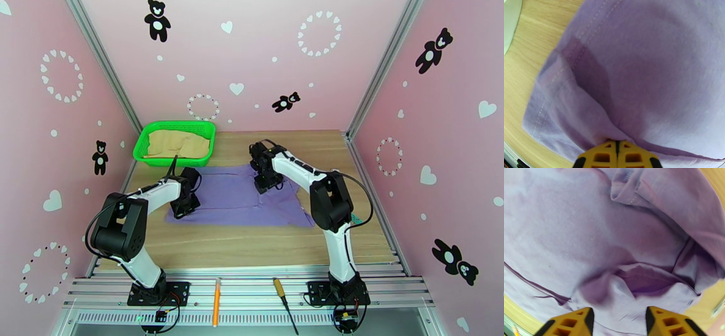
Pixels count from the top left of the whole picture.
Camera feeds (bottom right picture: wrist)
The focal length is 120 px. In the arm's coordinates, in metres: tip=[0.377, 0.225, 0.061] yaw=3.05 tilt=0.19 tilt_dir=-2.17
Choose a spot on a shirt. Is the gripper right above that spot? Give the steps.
Shirt: at (586, 231)
Going straight down, the gripper lands at: (616, 285)
Error right in the image ≈ -0.030 m
Error up in the image ≈ 0.063 m
Image right, in the arm's axes = (cos(yaw), sin(yaw)) = (cos(3.05), sin(3.05)) = (-0.996, 0.091)
Image up, in the arm's axes = (-sin(yaw), cos(yaw)) = (-0.091, -0.996)
Move = error right · image right + error up · image up = -0.030 · (-0.996, 0.091) + 0.063 · (-0.091, -0.996) = (0.024, -0.065) m
Target = tip + move = (0.377, 0.225) + (0.024, -0.065) = (0.401, 0.160) m
Length of the move = √(0.024² + (-0.065)²) = 0.069 m
Lined up (within 0.02 m)? 0.069 ≥ 0.02, so no
